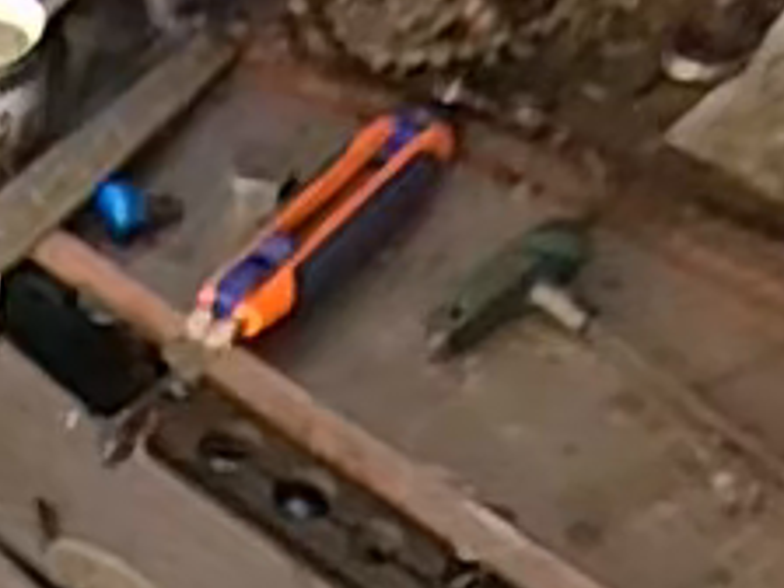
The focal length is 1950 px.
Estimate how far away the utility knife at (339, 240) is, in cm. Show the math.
Edge pixels: (193, 340), (445, 116)
Actual size parallel to the image plane ≈ 12.6 cm
Size in pixels = √((445 − 193)² + (340 − 116)²) = 337 px
Depth = focal length × actual size ÷ size in pixels = 1950 × 12.6 ÷ 337 = 72.9 cm
